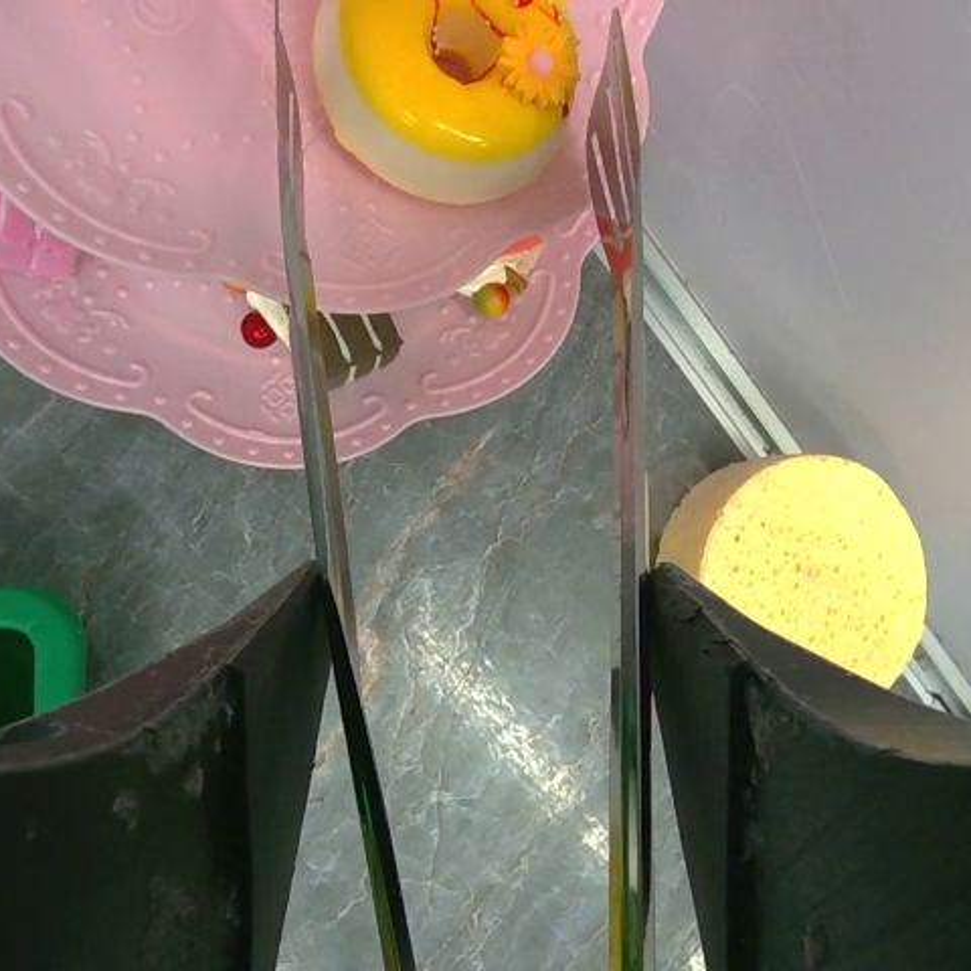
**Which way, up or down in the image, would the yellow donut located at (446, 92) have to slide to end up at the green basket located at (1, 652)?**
down

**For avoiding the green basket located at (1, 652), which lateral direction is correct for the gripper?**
right

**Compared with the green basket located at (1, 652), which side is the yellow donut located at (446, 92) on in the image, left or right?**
right

